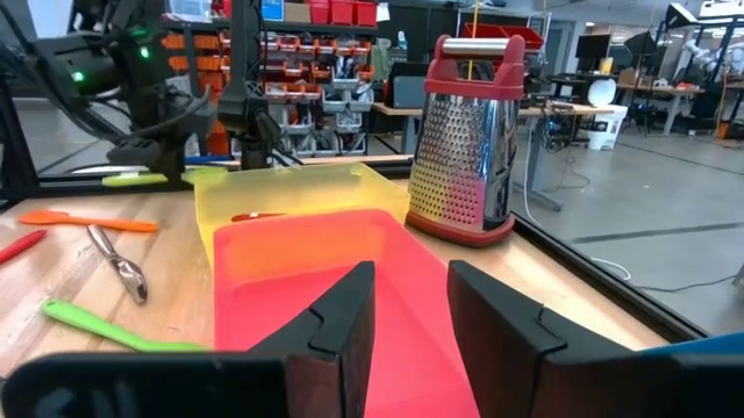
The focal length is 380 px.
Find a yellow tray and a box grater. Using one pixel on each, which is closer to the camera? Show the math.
Yellow tray: at (329, 187), depth ≈ 64.3 cm
Box grater: at (466, 146), depth ≈ 48.0 cm
Compare the depths: 48.0 < 64.3
Answer: box grater
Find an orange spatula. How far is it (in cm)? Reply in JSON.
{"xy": [37, 216], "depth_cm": 53.9}
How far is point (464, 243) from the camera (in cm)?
49.9
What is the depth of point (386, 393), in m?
0.28
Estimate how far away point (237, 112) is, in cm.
61.4
